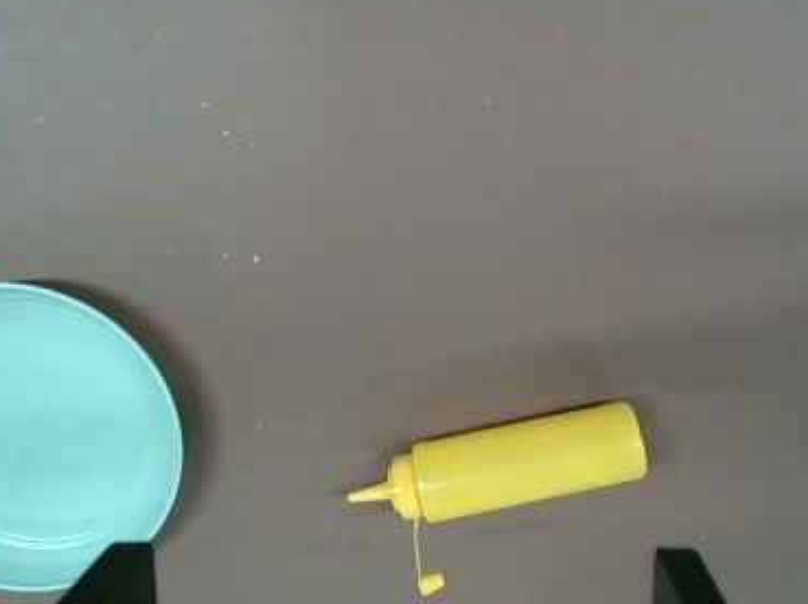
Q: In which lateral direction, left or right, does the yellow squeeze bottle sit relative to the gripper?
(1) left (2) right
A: (2) right
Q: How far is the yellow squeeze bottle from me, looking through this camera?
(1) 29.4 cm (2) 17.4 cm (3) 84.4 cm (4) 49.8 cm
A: (4) 49.8 cm
